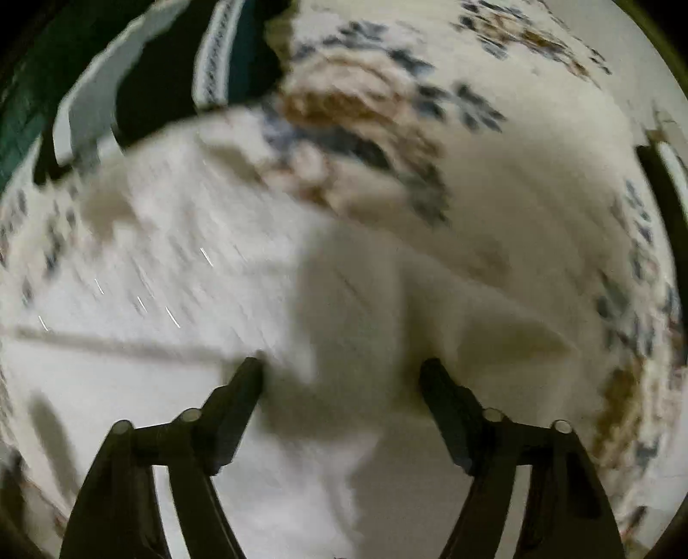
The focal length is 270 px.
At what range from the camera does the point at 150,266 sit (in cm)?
9.5

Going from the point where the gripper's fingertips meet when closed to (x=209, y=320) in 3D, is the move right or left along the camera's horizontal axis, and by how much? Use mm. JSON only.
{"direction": "left", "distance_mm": 53}

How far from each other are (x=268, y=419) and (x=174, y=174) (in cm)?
11.6

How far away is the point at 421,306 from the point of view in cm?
9.3

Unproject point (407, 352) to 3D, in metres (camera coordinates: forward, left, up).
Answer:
(0.092, -0.024, -0.022)

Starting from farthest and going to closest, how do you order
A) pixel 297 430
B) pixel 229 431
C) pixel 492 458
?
pixel 297 430 > pixel 229 431 > pixel 492 458

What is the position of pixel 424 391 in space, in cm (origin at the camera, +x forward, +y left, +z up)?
(9.0, -3.1, -3.8)

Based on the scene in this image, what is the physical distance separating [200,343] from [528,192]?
0.153m

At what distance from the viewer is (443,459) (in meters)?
0.086

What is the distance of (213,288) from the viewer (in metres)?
0.095

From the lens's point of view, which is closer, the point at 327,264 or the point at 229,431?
the point at 229,431

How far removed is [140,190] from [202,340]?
84mm

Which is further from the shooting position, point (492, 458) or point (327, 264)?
point (327, 264)

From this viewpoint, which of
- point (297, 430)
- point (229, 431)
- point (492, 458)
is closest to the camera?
point (492, 458)

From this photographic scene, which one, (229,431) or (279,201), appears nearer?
(229,431)

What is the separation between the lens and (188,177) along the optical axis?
0.317 ft

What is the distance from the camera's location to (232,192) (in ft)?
0.315

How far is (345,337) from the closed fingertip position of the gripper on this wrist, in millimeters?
41

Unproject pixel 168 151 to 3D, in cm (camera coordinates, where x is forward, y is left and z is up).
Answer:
(9.9, 8.8, 7.1)

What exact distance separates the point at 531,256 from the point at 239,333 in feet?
0.396

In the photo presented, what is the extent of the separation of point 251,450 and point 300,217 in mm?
95

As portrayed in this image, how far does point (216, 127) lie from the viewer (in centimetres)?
9.8

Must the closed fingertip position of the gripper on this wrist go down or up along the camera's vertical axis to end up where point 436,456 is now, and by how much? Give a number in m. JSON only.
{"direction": "down", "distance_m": 0.029}

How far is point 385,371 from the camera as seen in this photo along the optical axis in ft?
0.301

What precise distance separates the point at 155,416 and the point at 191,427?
50mm

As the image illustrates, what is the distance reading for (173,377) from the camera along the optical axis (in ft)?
0.298

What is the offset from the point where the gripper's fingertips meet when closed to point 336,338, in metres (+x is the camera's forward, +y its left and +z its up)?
(-0.036, 0.003, 0.020)
